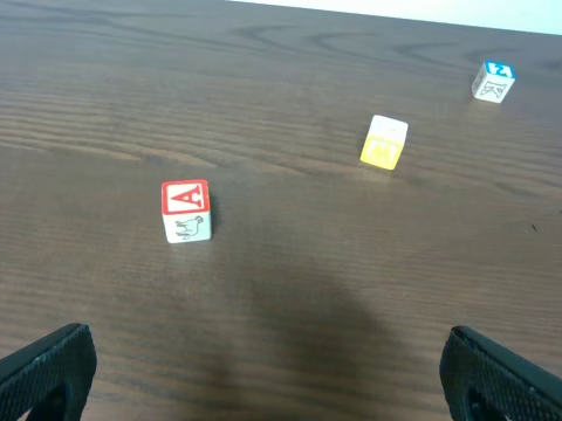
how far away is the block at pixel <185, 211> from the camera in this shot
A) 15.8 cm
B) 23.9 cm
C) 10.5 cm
B
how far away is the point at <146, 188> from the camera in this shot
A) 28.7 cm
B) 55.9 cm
A
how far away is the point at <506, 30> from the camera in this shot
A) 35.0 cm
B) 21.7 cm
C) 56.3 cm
C
